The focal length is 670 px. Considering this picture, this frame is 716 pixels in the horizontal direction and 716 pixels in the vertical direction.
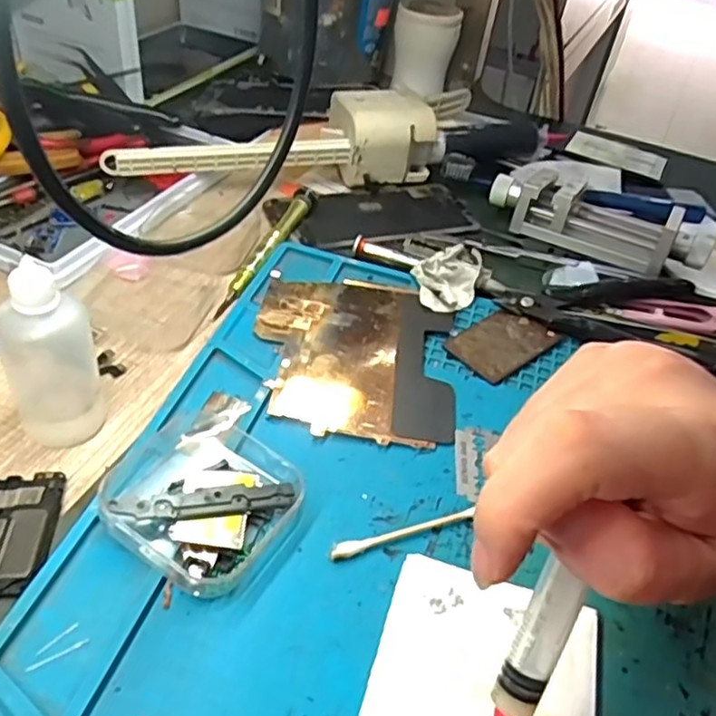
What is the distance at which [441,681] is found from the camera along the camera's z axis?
22.3cm

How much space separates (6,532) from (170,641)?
0.253ft

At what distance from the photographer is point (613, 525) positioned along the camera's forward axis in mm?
169

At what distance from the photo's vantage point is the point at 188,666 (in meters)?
0.217

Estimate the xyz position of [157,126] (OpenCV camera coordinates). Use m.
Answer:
(-0.143, -0.165, 0.478)

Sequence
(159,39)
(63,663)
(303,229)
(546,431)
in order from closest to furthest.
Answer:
(546,431) < (63,663) < (303,229) < (159,39)

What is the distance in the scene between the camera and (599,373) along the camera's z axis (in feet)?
0.649

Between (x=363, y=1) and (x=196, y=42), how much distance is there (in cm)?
19.9

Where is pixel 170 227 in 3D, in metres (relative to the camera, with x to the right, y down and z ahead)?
(-0.119, -0.082, 0.424)

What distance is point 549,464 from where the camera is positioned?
0.511 ft

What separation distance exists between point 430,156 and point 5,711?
1.333 feet

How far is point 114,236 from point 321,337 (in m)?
0.166

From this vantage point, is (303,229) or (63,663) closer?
(63,663)

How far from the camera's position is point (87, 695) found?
0.205 m

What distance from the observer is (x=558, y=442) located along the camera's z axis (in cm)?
15.6

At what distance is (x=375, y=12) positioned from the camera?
21.57 inches

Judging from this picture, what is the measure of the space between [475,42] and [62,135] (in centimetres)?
37.5

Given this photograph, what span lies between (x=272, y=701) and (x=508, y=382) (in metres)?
0.191

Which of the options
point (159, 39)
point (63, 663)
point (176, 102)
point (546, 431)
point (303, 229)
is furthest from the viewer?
point (159, 39)

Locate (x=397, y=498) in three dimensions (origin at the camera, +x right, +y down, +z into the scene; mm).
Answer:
(17, 59, 280)

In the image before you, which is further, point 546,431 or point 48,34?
point 48,34

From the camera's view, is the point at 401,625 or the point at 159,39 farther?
the point at 159,39

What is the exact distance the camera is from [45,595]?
230 mm
